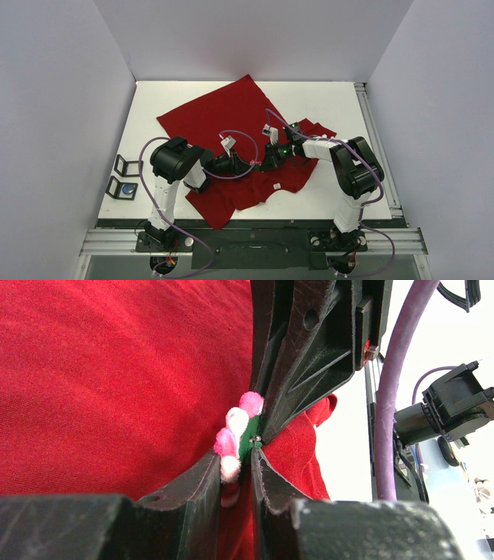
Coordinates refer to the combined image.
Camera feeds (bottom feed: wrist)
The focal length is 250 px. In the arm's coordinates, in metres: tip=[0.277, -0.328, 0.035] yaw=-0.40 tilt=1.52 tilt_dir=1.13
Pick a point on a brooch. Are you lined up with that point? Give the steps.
Brooch: at (236, 423)
Going straight down, the gripper lands at: (236, 451)
Gap right in the image ≈ -0.016 m
Gap up in the image ≈ 0.002 m
Image right, in the arm's axes = (cos(yaw), sin(yaw)) = (cos(-0.40), sin(-0.40)) = (0.921, -0.389)
Image up, in the arm's axes = (-sin(yaw), cos(yaw)) = (0.389, 0.921)
Move = gap right · image right + gap up · image up = -0.016 · (0.921, -0.389) + 0.002 · (0.389, 0.921) = (-0.014, 0.008) m
Goal = tip + move = (0.277, -0.328) + (-0.014, 0.008) = (0.263, -0.320) m
Length of the move = √((-0.014)² + 0.008²) = 0.016 m
Lined up (within 0.02 m)? 0.016 < 0.02, so yes
